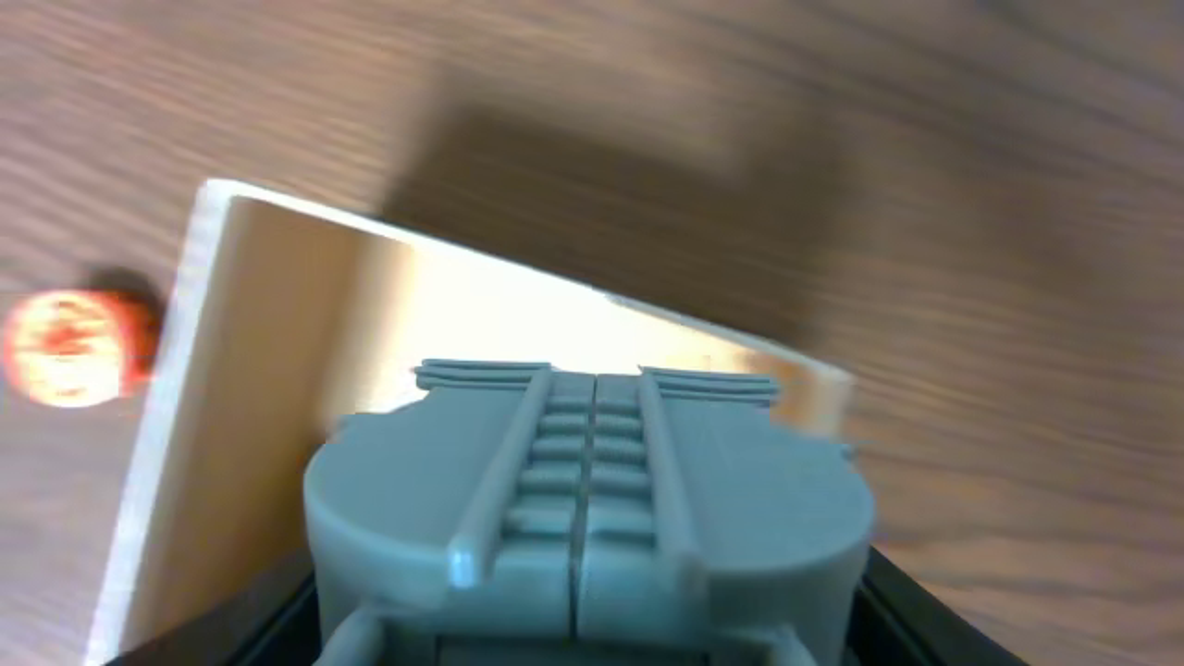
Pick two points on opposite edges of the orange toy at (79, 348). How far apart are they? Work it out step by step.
Physical size ~ 5.1 cm
Opposite edges: (79, 291), (79, 406)
Size in pixels = 406 - 291 = 115 px
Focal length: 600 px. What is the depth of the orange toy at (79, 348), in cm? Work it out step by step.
Depth = focal length * physical size / size in pixels = 600 * 5.1 / 115 = 26.6 cm
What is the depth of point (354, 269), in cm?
26.7
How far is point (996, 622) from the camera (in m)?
0.266
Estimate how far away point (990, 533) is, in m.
0.263
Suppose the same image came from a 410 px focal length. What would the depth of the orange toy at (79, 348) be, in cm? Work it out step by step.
Depth = focal length * physical size / size in pixels = 410 * 5.1 / 115 = 18.2 cm
